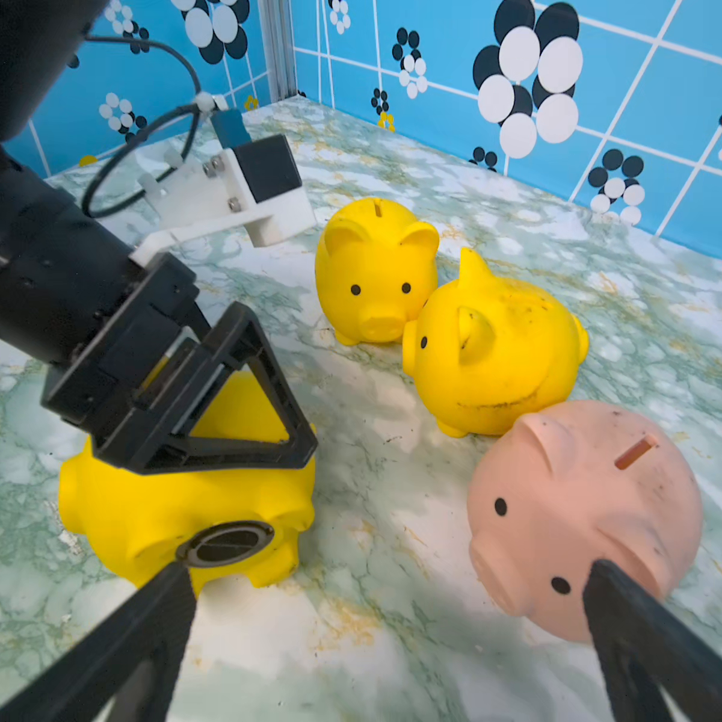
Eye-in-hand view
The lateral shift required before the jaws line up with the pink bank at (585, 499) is 9 centimeters to the right.
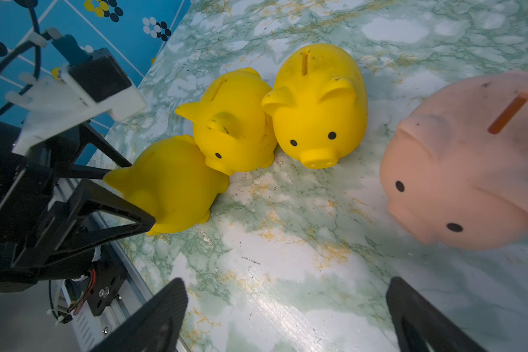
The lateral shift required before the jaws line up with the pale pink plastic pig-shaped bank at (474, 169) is 10 centimeters to the right.
